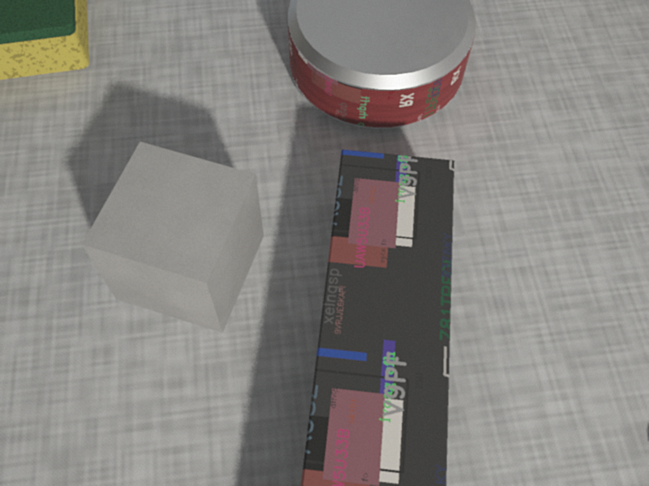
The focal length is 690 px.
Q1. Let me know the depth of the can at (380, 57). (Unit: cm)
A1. 29.5 centimeters

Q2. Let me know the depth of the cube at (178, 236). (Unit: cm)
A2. 23.9 centimeters

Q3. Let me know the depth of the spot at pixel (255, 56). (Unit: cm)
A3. 34.1 centimeters

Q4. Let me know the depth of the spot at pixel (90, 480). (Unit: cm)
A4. 24.5 centimeters

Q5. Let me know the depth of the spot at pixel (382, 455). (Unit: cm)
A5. 21.6 centimeters

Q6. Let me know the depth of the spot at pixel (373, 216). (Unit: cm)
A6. 25.7 centimeters

